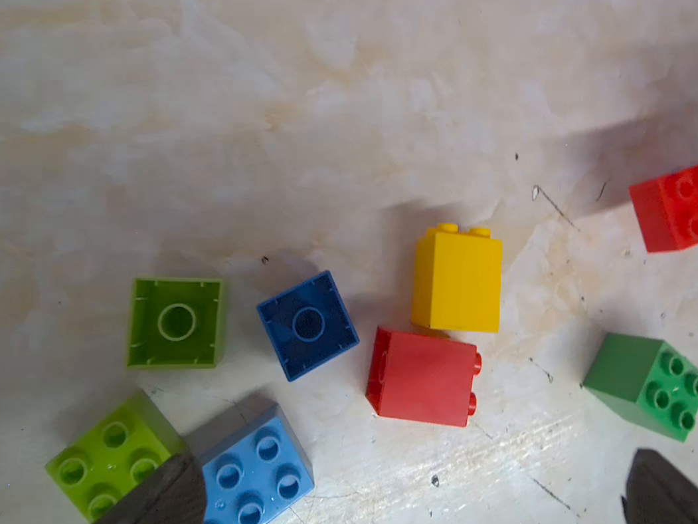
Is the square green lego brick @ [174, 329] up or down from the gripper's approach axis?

It's down.

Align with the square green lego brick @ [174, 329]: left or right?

Going by the photo, left.

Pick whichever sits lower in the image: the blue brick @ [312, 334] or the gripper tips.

The gripper tips are lower in the image.

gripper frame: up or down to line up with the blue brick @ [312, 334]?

It's down in the gripper's frame.

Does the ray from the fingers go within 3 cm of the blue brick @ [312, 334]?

No

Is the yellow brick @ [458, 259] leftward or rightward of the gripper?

Right, as far as I can tell.

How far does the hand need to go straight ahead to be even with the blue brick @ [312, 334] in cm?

Something like 8.4 cm.

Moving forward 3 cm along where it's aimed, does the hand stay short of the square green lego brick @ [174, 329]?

Yes

